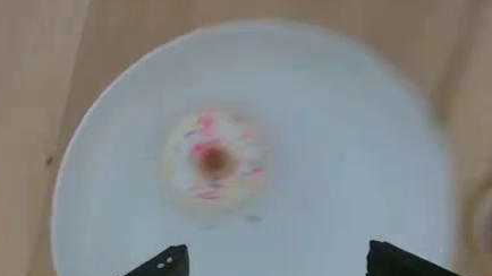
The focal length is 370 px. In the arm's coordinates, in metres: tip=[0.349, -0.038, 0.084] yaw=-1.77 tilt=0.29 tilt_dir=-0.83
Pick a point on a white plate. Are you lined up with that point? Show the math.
White plate: pixel (351, 151)
Going straight down, the gripper lands at: (233, 206)
Offset right in the picture ≈ 0.063 m
Offset up in the picture ≈ 0.028 m
Picture right, in the arm's axes = (cos(yaw), sin(yaw)) = (cos(-1.77), sin(-1.77)) = (-0.198, -0.980)
Picture up, in the arm's axes = (-sin(yaw), cos(yaw)) = (0.980, -0.198)
Move = offset right * picture right + offset up * picture up = 0.063 * (-0.198, -0.980) + 0.028 * (0.980, -0.198) = (0.015, -0.067) m
New position = tip + move = (0.349, -0.038) + (0.015, -0.067) = (0.364, -0.105) m
Length of the move = sqrt(0.015^2 + (-0.067)^2) = 0.069 m
Lined up (within 0.02 m)? 0.069 >= 0.02, so no
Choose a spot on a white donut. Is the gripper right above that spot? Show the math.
White donut: pixel (212, 160)
Going straight down, the gripper lands at: (233, 206)
Offset right in the picture ≈ -0.010 m
Offset up in the picture ≈ 0.024 m
Picture right, in the arm's axes = (cos(yaw), sin(yaw)) = (cos(-1.77), sin(-1.77)) = (-0.198, -0.980)
Picture up, in the arm's axes = (-sin(yaw), cos(yaw)) = (0.980, -0.198)
Move = offset right * picture right + offset up * picture up = -0.010 * (-0.198, -0.980) + 0.024 * (0.980, -0.198) = (0.025, 0.005) m
New position = tip + move = (0.349, -0.038) + (0.025, 0.005) = (0.374, -0.033) m
Length of the move = sqrt(0.025^2 + 0.005^2) = 0.025 m
Lined up (within 0.02 m)? 0.025 >= 0.02, so no
